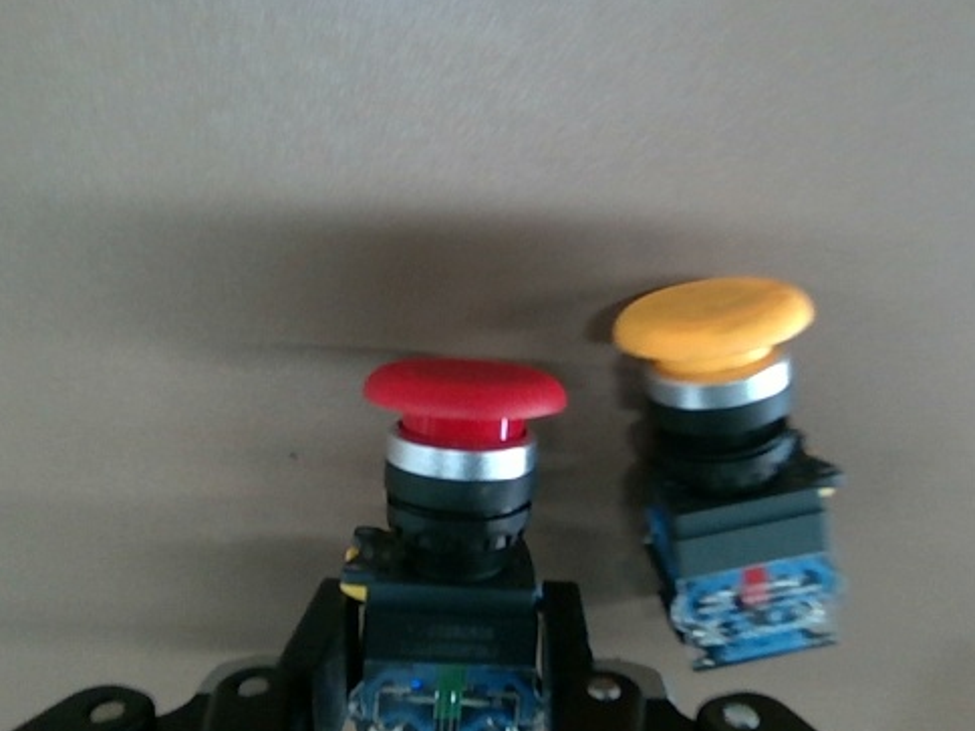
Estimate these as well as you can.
Seen from the camera, does reaching the red button at 470,403 from its right put the hand between the yellow button at 712,331 and the red button at 470,403? Format: JSON
Answer:
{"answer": "yes"}
If you removed whichever of the yellow button at 712,331 or the red button at 470,403 is further left in the image, which would remain? Format: JSON
Answer:
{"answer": "the yellow button"}
